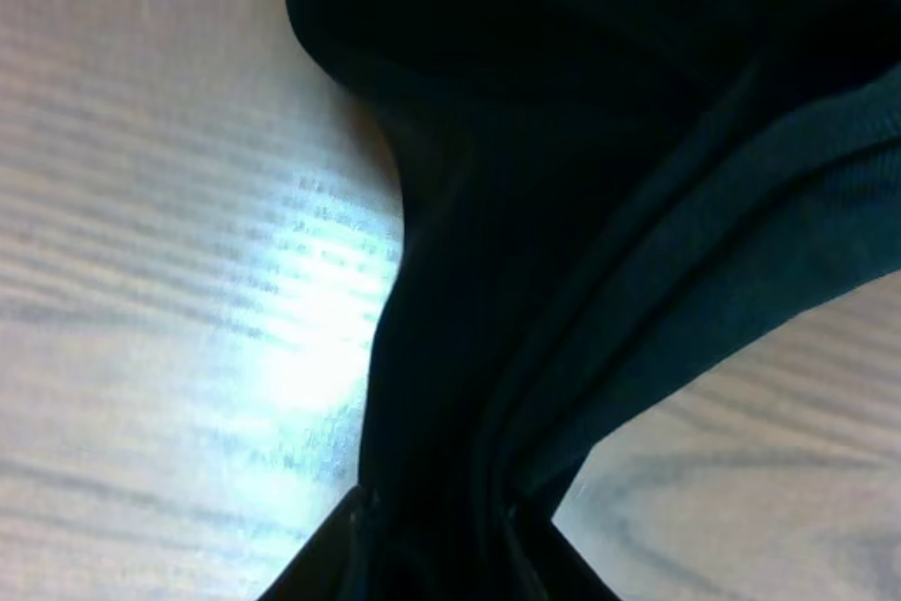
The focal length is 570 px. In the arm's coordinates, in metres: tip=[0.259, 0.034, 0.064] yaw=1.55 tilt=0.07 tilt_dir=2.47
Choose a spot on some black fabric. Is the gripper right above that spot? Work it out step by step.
Black fabric: at (685, 162)
Where the gripper would land: (423, 326)
Gap right in the picture ≈ 0.067 m
Gap up in the picture ≈ 0.048 m
Picture right, in the arm's axes = (cos(yaw), sin(yaw)) = (cos(1.55), sin(1.55)) = (0.021, 1.000)
Picture up, in the arm's axes = (-sin(yaw), cos(yaw)) = (-1.000, 0.021)
Move = gap right * picture right + gap up * picture up = 0.067 * (0.021, 1.000) + 0.048 * (-1.000, 0.021) = (-0.047, 0.068) m
Goal = tip + move = (0.259, 0.034) + (-0.047, 0.068) = (0.212, 0.102) m
Length of the move = sqrt((-0.047)^2 + 0.068^2) = 0.083 m
Lined up (within 0.02 m)? 0.083 >= 0.02, so no
